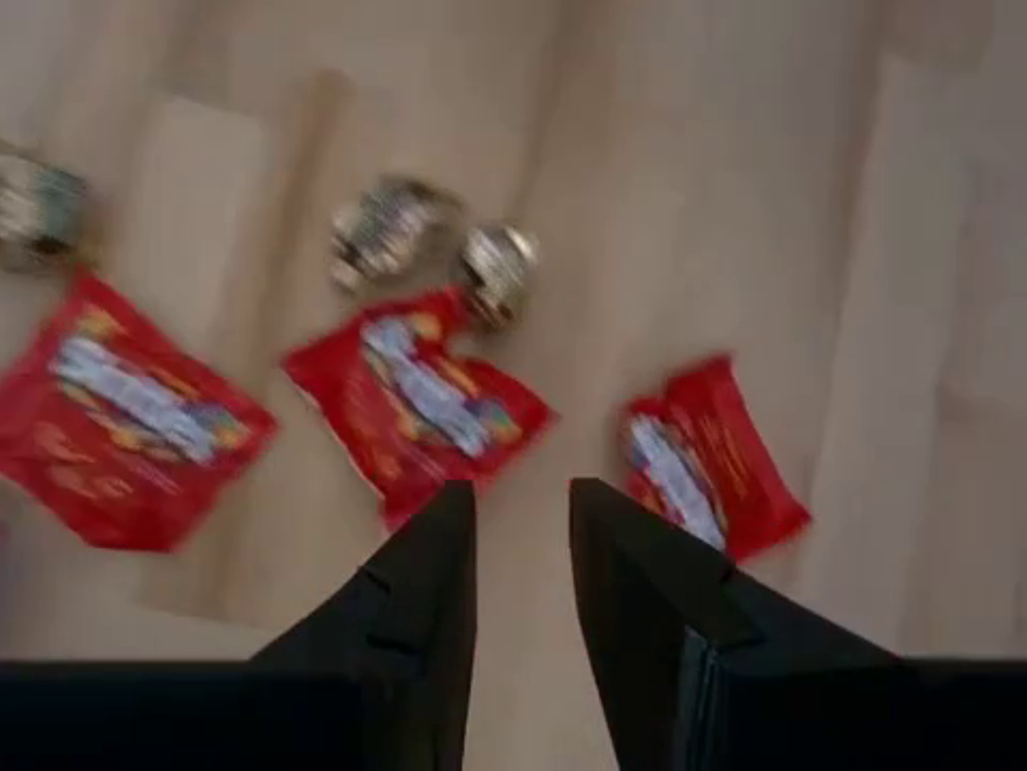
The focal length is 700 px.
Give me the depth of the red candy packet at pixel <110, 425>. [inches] Around 8.9 inches.
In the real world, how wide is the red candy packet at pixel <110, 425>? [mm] Around 78 millimeters.
